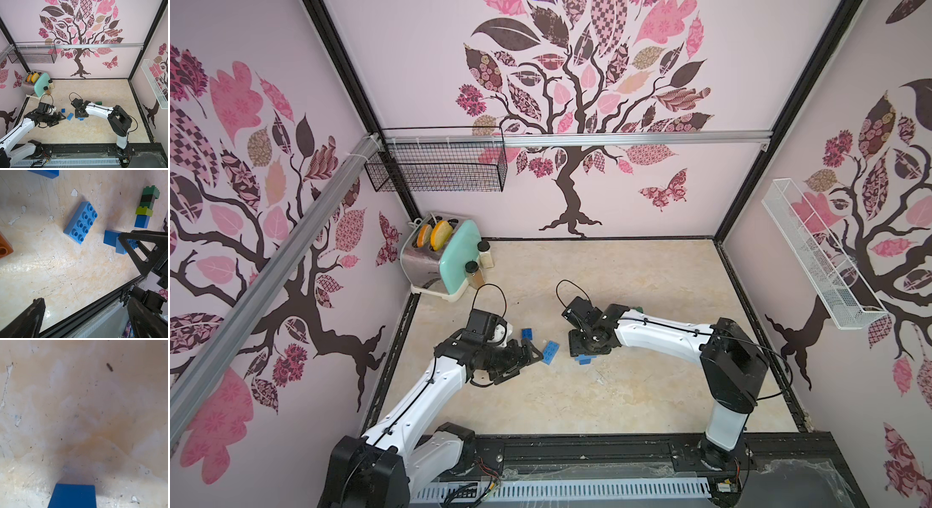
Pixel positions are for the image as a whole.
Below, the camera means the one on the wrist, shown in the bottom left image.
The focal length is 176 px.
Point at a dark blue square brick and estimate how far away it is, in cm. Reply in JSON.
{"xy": [72, 503], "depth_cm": 11.7}
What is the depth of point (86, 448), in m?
0.136
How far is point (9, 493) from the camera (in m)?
0.152
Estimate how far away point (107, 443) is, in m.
0.134
